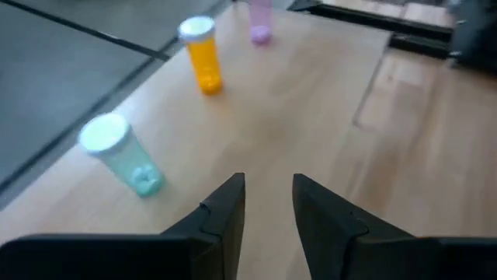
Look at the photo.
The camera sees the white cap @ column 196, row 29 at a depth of 18.7 centimetres.
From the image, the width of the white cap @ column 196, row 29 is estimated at 2.7 centimetres.
